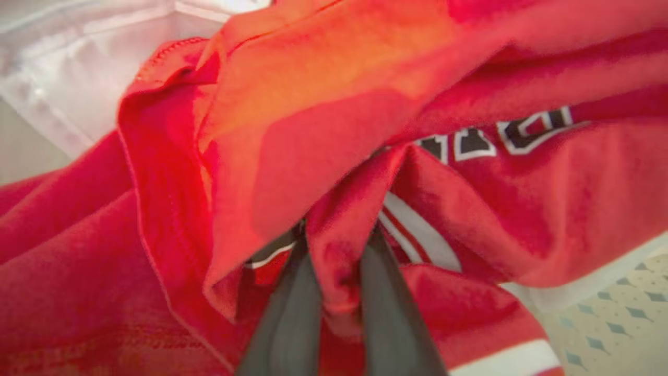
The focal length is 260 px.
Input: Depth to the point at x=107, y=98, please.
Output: 8.8 cm
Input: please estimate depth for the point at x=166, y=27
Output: 9.3 cm
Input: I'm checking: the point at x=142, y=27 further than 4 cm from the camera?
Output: yes
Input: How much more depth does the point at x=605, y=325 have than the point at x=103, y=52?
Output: 3.3 cm
